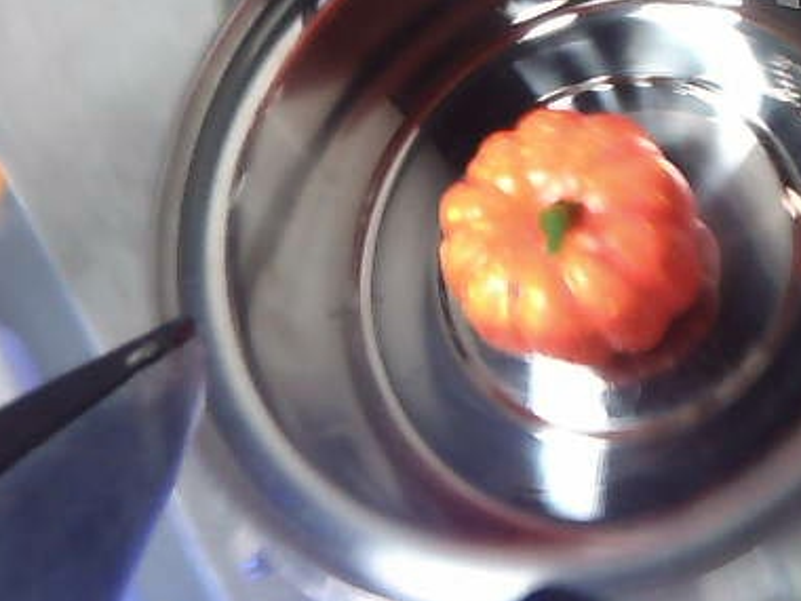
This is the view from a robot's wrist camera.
- Is the gripper lined up with the pumpkin at pixel <578, 237> to within 2.4 cm?
Options: Yes | No
- No
- If the gripper moves 28 cm in the direction it points, is it still short of the pumpkin at pixel <578, 237>, or not?
Options: Yes | No
- No
